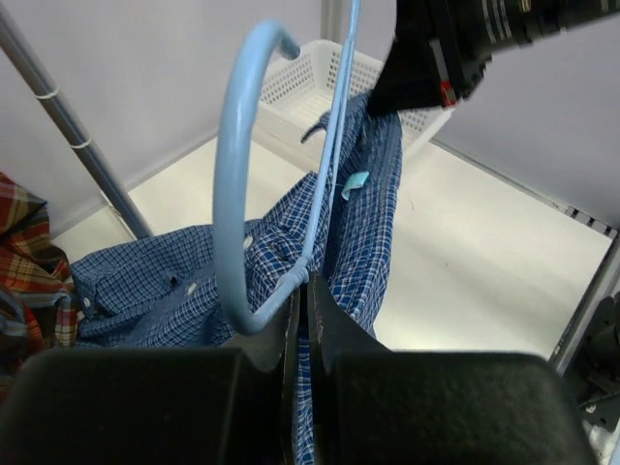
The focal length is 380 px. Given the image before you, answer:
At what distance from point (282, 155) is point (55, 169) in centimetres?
38.9

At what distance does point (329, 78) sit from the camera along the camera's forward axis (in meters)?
0.855

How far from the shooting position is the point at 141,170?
0.723 m

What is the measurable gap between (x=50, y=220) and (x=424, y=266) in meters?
0.629

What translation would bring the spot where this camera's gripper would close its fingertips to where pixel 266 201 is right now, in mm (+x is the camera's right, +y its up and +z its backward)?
(-79, 83, -539)

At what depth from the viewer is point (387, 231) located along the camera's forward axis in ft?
0.702

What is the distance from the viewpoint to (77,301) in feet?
1.637

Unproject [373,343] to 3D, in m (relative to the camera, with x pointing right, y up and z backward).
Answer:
(0.014, -0.024, -0.083)

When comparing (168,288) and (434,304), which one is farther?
(434,304)

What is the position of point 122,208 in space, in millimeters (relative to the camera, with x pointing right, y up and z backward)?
(-242, 35, -480)

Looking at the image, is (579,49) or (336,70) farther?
(336,70)

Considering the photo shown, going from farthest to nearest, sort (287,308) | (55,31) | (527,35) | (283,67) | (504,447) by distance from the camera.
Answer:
(283,67), (55,31), (527,35), (287,308), (504,447)

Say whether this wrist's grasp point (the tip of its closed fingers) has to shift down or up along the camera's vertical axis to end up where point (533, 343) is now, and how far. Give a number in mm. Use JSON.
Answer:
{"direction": "down", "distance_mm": 135}

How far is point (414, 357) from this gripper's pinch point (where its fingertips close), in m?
0.111

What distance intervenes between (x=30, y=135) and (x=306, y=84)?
537 millimetres

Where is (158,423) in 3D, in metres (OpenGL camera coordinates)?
(-0.014, -0.017, -0.034)

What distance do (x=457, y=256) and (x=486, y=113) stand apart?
31.6cm

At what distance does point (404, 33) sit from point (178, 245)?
1.307ft

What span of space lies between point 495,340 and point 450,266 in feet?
0.423

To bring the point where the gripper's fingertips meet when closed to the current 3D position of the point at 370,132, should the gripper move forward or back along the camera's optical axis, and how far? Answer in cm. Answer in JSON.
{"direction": "forward", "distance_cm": 17.9}

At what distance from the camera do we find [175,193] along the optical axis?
0.699m

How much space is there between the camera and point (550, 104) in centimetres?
65.7

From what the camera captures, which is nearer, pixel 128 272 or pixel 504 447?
pixel 504 447

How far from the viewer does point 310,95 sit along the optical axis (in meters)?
0.861

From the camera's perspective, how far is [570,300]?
580 mm

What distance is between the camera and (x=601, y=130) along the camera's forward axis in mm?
632

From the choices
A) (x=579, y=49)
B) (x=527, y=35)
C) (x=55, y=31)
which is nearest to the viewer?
(x=527, y=35)
